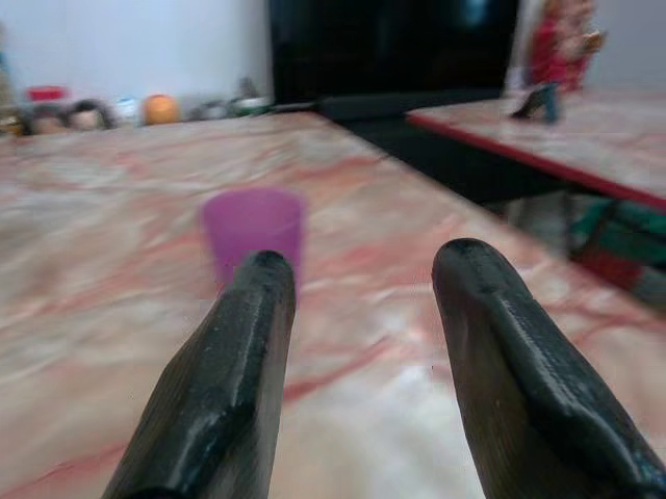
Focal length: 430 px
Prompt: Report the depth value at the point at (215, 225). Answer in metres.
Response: Approximately 0.279m

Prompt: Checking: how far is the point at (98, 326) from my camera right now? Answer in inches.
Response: Approximately 12.1in

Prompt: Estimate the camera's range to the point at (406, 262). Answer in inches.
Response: Approximately 15.1in

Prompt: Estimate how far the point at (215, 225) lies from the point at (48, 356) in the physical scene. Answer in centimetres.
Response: Approximately 14.6cm

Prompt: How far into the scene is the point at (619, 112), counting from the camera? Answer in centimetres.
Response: Approximately 92.1cm

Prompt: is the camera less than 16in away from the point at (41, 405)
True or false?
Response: True

